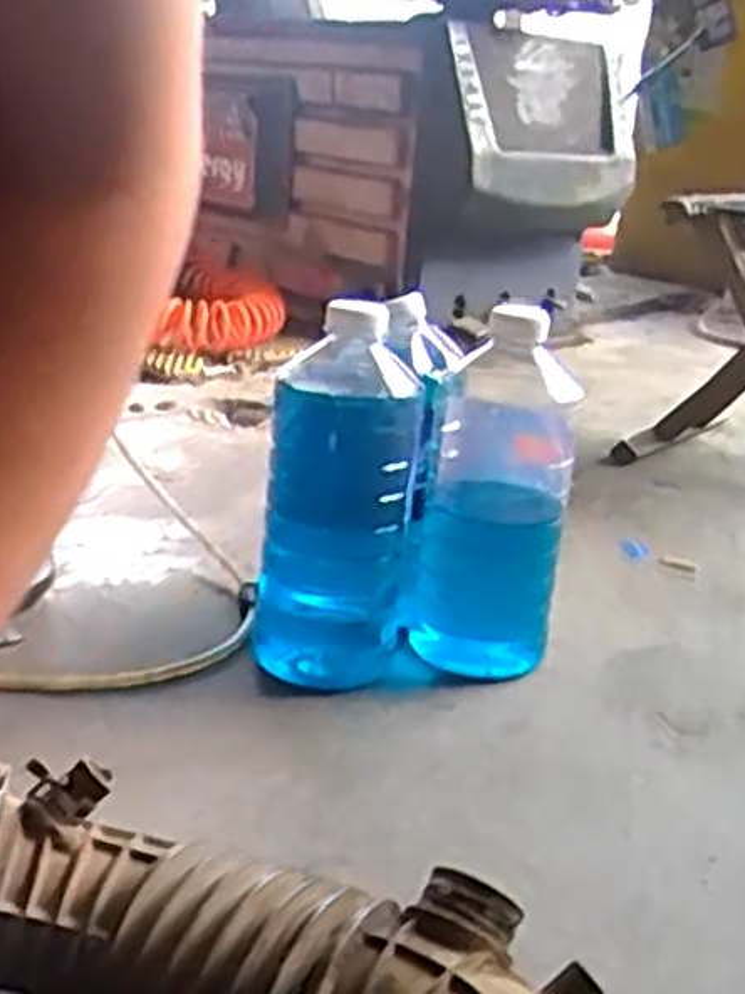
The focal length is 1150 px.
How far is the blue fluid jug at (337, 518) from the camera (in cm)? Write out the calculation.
Edge pixels: (357, 299), (321, 692)
Real size ≈ 27.2 cm
Apparent size = sqrt((357 - 321)^2 + (692 - 299)^2) = 395 px
Depth = focal length * real size / apparent size = 1150 * 27.2 / 395 = 79.2 cm
